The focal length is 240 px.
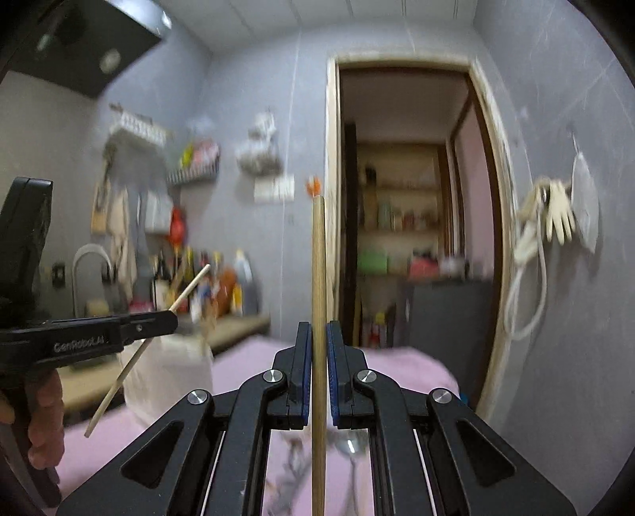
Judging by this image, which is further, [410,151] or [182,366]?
[410,151]

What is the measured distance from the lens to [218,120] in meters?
1.018

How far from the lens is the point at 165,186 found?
0.965 metres

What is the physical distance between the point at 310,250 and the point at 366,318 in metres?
1.378

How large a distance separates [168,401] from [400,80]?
82.30 inches

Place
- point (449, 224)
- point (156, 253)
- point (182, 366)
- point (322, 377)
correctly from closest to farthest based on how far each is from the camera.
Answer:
point (322, 377) → point (182, 366) → point (156, 253) → point (449, 224)

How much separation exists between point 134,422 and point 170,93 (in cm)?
134.5

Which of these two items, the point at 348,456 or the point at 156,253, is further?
the point at 156,253

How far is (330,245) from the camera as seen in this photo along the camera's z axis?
2.936 ft

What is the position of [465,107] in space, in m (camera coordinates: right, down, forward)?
(1.059, -1.107, 1.200)

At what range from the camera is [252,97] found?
966 millimetres

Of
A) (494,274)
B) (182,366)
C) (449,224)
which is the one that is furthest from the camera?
(449,224)

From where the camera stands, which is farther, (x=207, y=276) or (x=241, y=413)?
(x=207, y=276)

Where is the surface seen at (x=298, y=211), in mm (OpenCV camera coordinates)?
(-63, -201, 910)

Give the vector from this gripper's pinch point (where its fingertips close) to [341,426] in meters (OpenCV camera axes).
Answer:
(0.008, 0.017, -0.061)

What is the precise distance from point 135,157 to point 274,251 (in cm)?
75.4

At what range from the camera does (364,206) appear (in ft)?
6.975

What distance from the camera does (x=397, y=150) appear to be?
2.022 m

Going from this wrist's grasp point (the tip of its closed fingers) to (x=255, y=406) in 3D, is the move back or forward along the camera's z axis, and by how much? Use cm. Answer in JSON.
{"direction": "back", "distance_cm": 6.4}

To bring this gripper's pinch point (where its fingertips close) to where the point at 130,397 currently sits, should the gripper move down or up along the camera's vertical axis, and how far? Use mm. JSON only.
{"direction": "down", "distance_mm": 147}

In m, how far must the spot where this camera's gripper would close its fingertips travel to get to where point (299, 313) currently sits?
0.799

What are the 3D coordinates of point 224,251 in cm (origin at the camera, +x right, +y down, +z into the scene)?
(-38.7, -5.8, 99.5)

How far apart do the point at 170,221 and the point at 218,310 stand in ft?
1.579

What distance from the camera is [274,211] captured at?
3.061ft

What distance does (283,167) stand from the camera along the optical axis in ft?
3.032

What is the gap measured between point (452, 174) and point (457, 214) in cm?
36.2

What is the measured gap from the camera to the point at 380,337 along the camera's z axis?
69.60 inches
